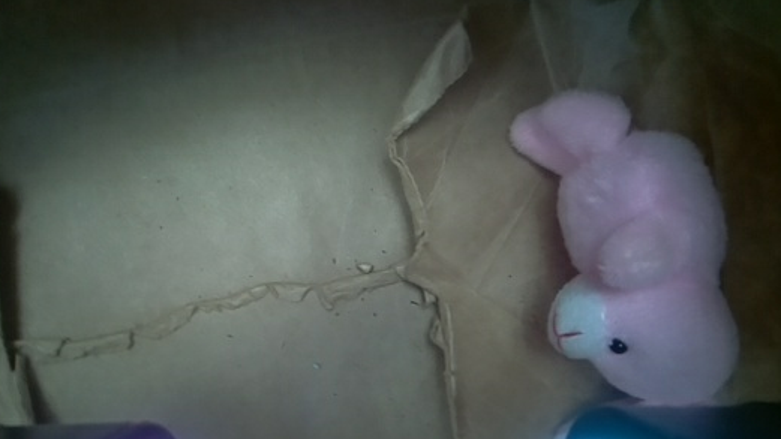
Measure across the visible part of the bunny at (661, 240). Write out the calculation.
Actual span ≈ 3.5 cm
Edges: (570, 258), (725, 228)
Apparent span = √((725 - 570)² + (258 - 228)²) = 158 px
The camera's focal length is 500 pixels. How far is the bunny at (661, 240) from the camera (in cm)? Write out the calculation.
Distance from the camera = focal length · actual span / apparent span = 500 · 3.5 / 158 = 11.1 cm
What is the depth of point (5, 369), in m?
0.120
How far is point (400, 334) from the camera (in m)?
0.140
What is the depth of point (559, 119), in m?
0.123
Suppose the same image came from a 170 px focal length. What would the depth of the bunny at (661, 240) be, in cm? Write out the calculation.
Distance from the camera = focal length · actual span / apparent span = 170 · 3.5 / 158 = 3.8 cm
